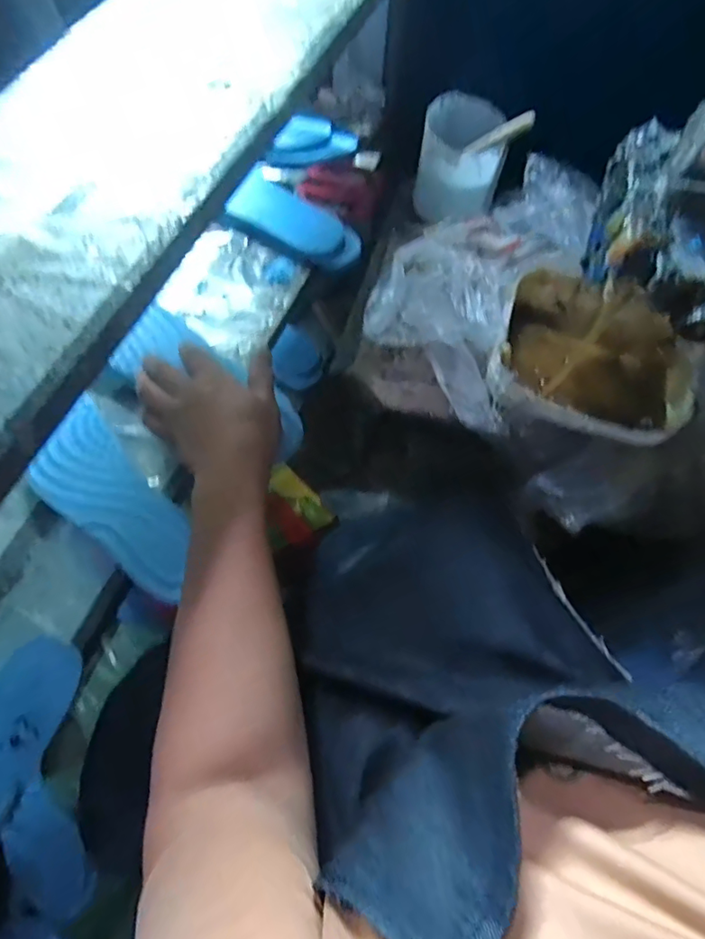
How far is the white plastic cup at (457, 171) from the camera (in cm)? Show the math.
Edge pixels: (455, 90), (432, 224)
Real size ≈ 14.8 cm
Size in pixels = √((455 - 432)² + (224 - 90)²) = 136 px
Focal length ≈ 520 px
Distance = focal length × real size / size in pixels = 520 × 14.8 / 136 = 56.6 cm
